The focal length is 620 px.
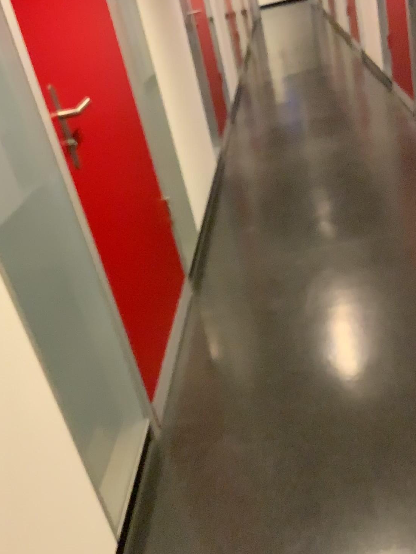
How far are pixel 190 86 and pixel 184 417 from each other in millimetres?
2693

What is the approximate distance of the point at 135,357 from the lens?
6.88ft

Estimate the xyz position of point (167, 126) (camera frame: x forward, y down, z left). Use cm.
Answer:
(305, -74, 20)

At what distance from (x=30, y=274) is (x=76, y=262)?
0.33m

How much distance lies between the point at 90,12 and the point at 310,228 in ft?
5.39

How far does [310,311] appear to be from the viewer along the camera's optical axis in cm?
254

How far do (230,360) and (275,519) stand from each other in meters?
0.81

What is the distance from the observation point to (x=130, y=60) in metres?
2.63

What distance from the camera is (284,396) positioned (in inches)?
82.4

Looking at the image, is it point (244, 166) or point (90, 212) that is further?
point (244, 166)

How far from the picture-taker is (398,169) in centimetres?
377

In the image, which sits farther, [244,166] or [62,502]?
[244,166]

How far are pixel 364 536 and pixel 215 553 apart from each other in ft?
1.25

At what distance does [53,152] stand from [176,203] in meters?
1.43

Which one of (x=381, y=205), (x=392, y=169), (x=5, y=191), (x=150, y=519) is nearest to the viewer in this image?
(x=5, y=191)

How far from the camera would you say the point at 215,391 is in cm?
222

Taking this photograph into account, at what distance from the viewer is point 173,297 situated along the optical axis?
8.23ft

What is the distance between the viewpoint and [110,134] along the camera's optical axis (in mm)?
2137

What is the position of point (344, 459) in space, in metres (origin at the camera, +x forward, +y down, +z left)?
(1.77, 0.53, -0.39)

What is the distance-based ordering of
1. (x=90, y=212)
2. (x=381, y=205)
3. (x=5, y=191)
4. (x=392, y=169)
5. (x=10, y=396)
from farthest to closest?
(x=392, y=169) > (x=381, y=205) > (x=90, y=212) > (x=5, y=191) > (x=10, y=396)

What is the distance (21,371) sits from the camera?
126cm

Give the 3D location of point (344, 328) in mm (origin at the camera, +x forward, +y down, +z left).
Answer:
(2369, 201, -528)
